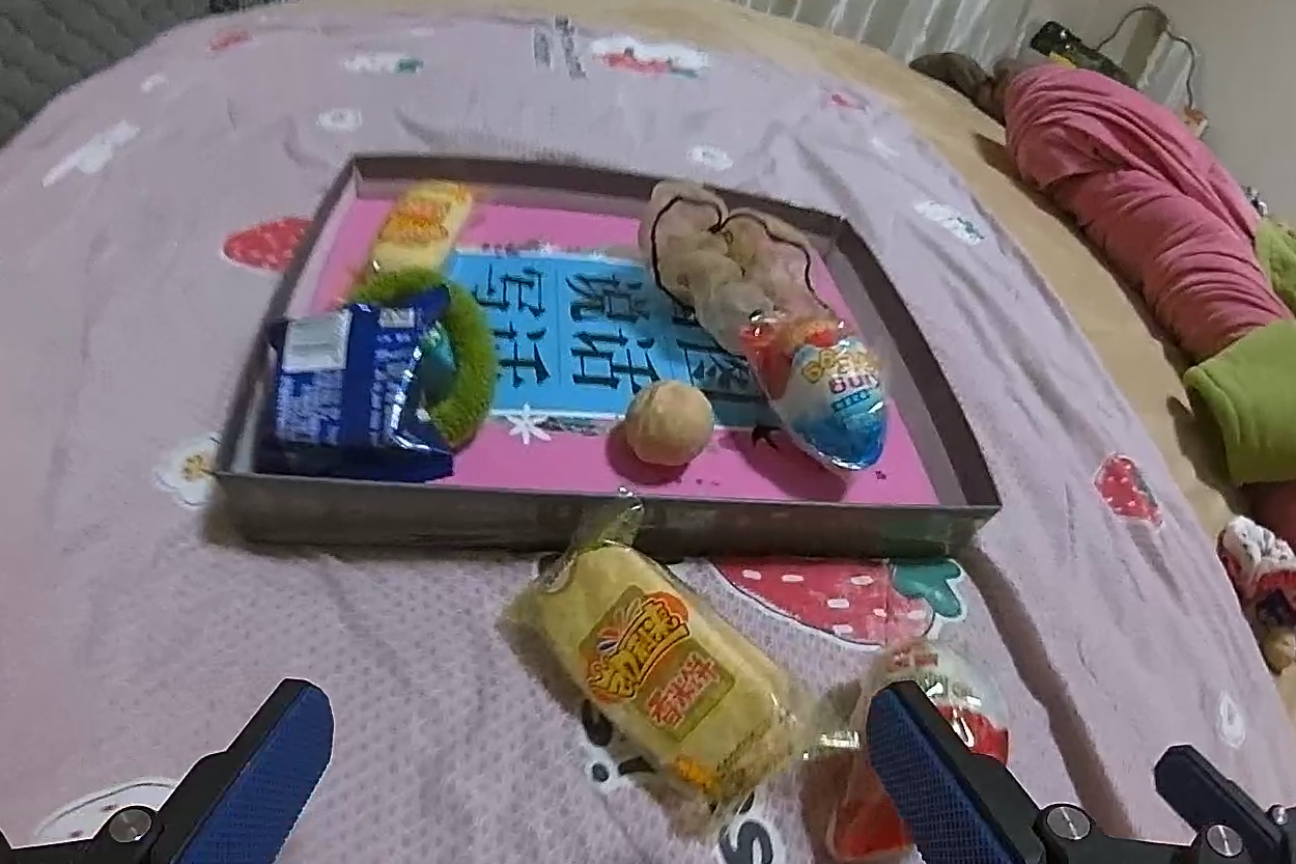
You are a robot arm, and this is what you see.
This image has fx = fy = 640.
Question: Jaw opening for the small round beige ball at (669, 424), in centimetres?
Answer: 3.2 cm

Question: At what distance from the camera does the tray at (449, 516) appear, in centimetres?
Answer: 20.1 cm

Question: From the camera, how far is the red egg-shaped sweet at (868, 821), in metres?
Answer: 0.151 m

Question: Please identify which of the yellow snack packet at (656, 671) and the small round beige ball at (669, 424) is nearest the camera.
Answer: The yellow snack packet

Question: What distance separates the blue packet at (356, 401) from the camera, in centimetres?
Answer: 19.4 cm

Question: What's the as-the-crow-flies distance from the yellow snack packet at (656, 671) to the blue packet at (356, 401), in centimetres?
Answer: 12.4 cm

